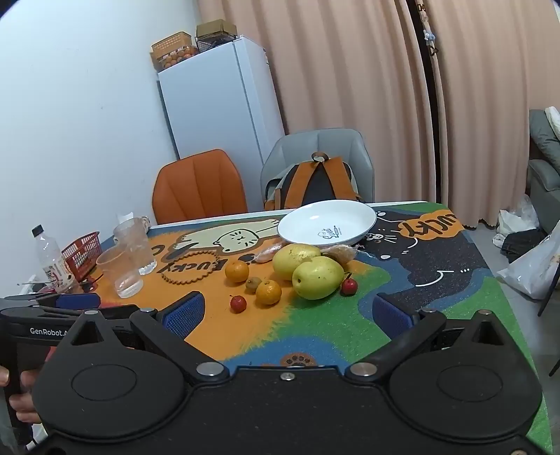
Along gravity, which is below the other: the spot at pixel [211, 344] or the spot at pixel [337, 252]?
the spot at pixel [211, 344]

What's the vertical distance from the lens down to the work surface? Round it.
27 centimeters

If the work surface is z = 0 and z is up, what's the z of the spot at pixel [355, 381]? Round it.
21 centimeters

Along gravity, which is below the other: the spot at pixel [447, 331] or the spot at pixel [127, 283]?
the spot at pixel [127, 283]

